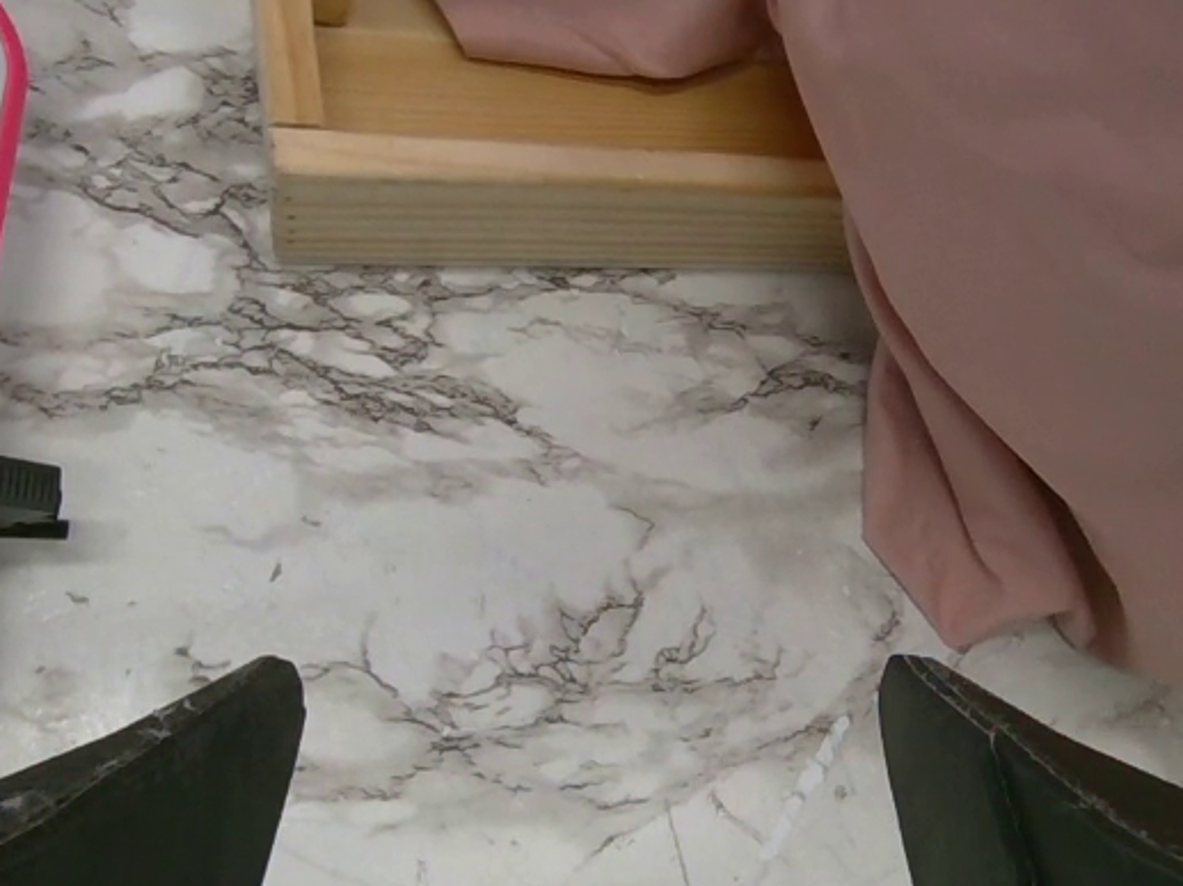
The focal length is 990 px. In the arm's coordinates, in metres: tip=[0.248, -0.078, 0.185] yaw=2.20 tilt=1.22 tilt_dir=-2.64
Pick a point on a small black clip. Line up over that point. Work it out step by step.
Small black clip: pixel (3, 491)
Where the gripper would land: (431, 787)
Offset right in the picture ≈ -0.118 m
Offset up in the picture ≈ 0.066 m
Picture right, in the arm's axes = (cos(yaw), sin(yaw)) = (cos(2.20), sin(2.20)) = (-0.589, 0.808)
Picture up, in the arm's axes = (-sin(yaw), cos(yaw)) = (-0.808, -0.589)
Move = offset right × picture right + offset up × picture up = -0.118 × (-0.589, 0.808) + 0.066 × (-0.808, -0.589) = (0.016, -0.134) m
New position = tip + move = (0.248, -0.078) + (0.016, -0.134) = (0.264, -0.212) m
Distance to move = √(0.016² + (-0.134)²) = 0.135 m
Lined up already (within 0.02 m)? 0.135 ≥ 0.02, so no
